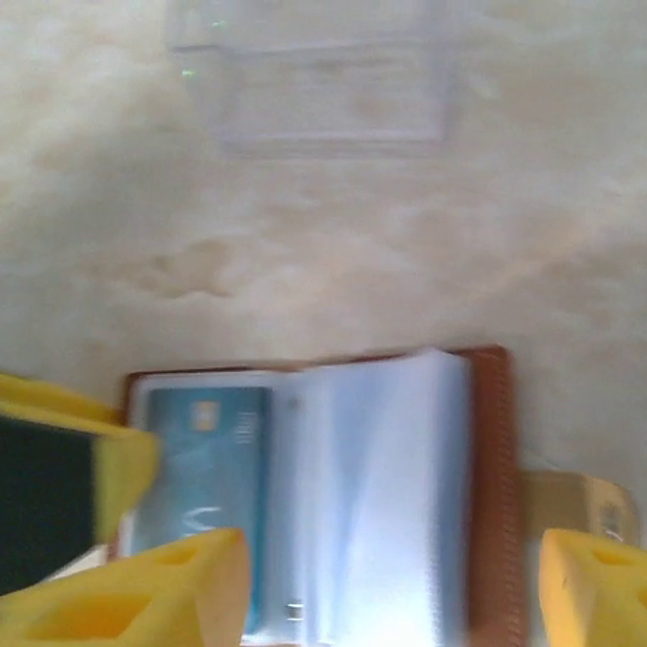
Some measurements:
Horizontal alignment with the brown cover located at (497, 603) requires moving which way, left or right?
Looks like right.
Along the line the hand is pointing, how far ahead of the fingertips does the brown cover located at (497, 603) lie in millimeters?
Roughly 51 mm.
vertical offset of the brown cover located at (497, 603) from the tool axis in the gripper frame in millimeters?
Move 74 mm down.
